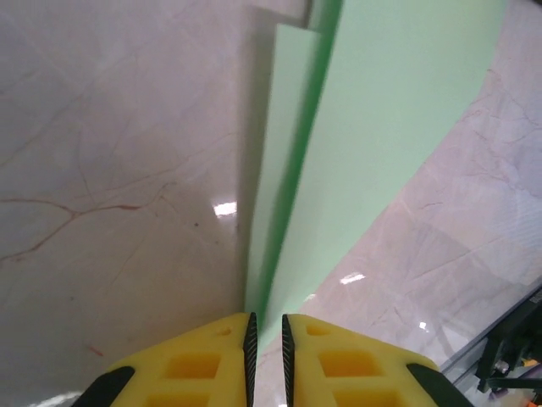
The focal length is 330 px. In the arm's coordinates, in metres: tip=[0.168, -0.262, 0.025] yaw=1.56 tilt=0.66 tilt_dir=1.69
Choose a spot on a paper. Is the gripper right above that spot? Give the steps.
Paper: pixel (411, 59)
Where the gripper would land: (251, 314)
Offset right in the image ≈ 0.060 m
Offset up in the image ≈ 0.071 m
Image right, in the arm's axes = (cos(yaw), sin(yaw)) = (cos(1.56), sin(1.56)) = (0.011, 1.000)
Image up, in the arm's axes = (-sin(yaw), cos(yaw)) = (-1.000, 0.011)
Move = offset right × image right + offset up × image up = 0.060 × (0.011, 1.000) + 0.071 × (-1.000, 0.011) = (-0.070, 0.061) m
Goal = tip + move = (0.168, -0.262) + (-0.070, 0.061) = (0.098, -0.201) m
Length of the move = √((-0.070)² + 0.061²) = 0.093 m
Lined up (within 0.02 m)? 0.093 ≥ 0.02, so no
